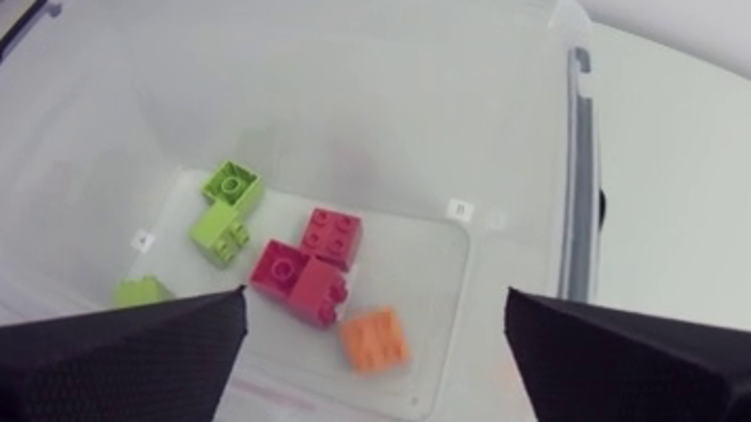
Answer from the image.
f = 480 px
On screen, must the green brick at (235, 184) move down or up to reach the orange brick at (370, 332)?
down
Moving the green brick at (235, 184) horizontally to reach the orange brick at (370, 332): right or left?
right
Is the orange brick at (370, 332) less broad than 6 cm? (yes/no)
yes
